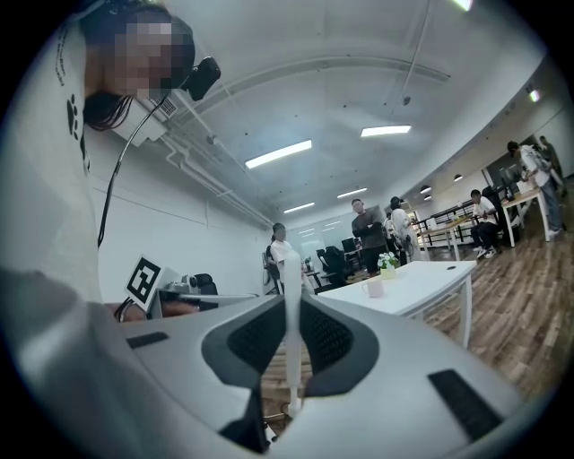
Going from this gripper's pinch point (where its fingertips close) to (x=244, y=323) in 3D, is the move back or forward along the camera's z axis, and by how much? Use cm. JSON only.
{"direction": "back", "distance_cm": 4.7}

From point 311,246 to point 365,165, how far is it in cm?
379.5

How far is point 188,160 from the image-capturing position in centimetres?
160.4

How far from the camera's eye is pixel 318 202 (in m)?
5.85

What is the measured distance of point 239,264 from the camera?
3292 millimetres

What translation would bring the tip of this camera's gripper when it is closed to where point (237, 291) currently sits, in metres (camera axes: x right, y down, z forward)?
(-1.258, 1.451, 2.742)

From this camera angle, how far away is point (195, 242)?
2123mm

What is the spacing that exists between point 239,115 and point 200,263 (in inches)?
108.18

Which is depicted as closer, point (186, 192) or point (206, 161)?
point (186, 192)

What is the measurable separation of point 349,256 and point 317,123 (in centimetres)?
428.6

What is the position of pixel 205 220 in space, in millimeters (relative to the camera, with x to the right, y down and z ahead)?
(-1787, -152, 2541)

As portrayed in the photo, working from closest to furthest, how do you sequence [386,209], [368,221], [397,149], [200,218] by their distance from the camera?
1. [368,221]
2. [200,218]
3. [397,149]
4. [386,209]

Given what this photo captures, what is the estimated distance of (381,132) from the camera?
1927mm

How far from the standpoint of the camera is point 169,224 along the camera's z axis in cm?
167.7

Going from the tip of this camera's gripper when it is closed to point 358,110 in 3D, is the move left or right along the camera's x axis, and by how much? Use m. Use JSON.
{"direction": "right", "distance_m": 1.457}

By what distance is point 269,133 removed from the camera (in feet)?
8.20

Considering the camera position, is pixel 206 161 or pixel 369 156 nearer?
pixel 206 161

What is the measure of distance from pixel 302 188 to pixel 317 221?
4.996 feet

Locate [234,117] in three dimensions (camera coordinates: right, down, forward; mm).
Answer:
(-1026, -1976, 1932)

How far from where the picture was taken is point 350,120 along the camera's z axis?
249.0 centimetres

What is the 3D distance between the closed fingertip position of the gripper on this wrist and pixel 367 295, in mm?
816

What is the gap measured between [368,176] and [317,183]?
94.74 inches

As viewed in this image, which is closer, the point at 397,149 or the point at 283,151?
the point at 283,151

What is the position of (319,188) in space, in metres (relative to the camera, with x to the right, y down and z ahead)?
(1.195, -1.641, 5.532)

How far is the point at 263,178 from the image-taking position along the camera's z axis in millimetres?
4053

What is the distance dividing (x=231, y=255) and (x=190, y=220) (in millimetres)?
1331

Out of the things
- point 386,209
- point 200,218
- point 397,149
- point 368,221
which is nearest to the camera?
point 368,221
